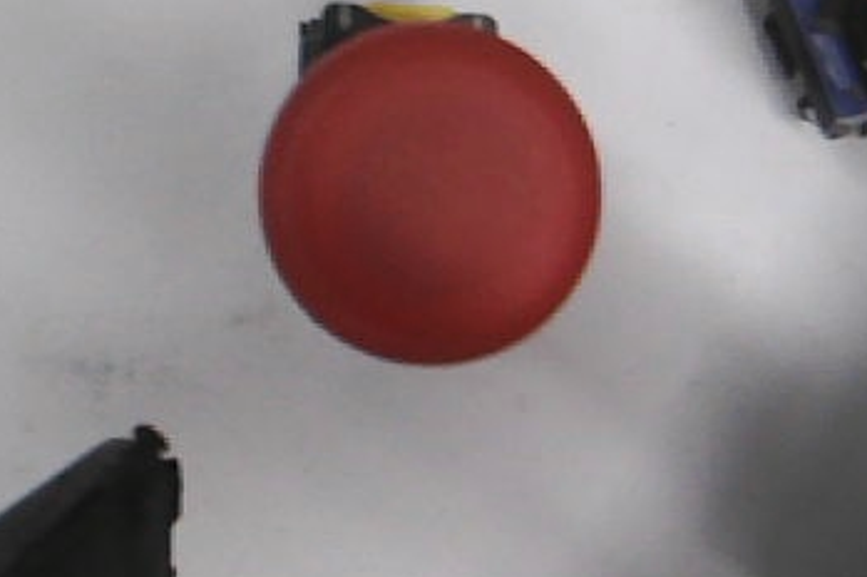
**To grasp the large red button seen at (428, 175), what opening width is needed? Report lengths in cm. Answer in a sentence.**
The estimated width of the large red button seen at (428, 175) is 3.8 cm.

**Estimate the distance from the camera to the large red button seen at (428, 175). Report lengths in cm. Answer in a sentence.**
Measured from the camera, the large red button seen at (428, 175) is 13.4 cm away.

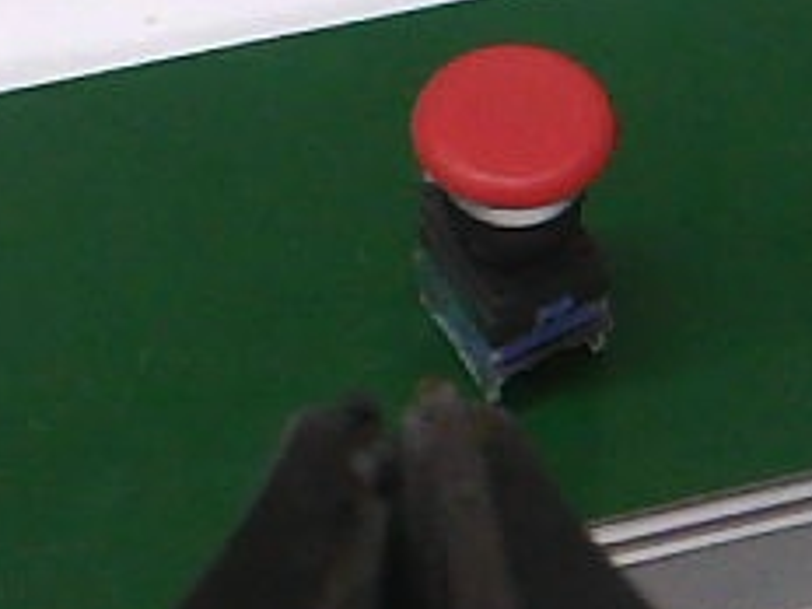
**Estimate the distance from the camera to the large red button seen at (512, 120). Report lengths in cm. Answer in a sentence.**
Measured from the camera, the large red button seen at (512, 120) is 32.0 cm away.

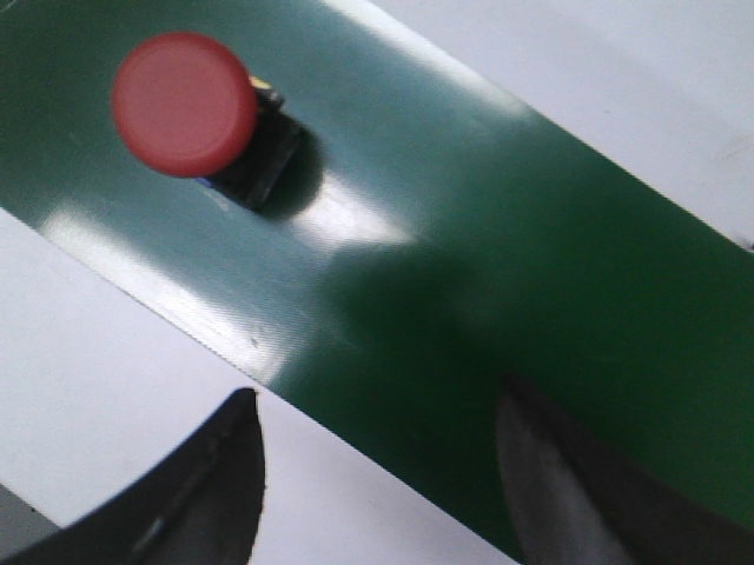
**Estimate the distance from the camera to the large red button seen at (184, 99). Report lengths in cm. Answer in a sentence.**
Measured from the camera, the large red button seen at (184, 99) is 15.6 cm away.

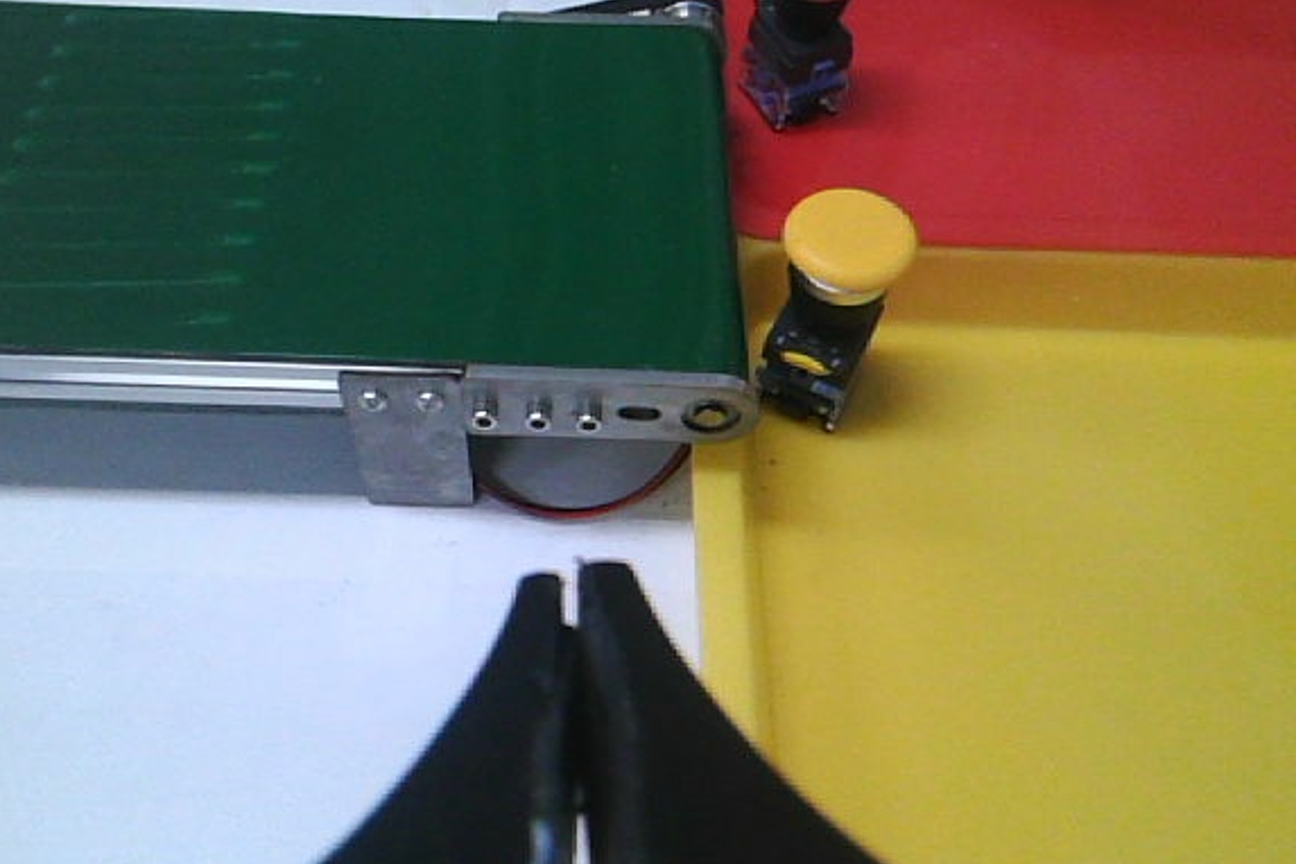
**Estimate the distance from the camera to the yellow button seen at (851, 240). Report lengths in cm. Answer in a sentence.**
Measured from the camera, the yellow button seen at (851, 240) is 31.7 cm away.

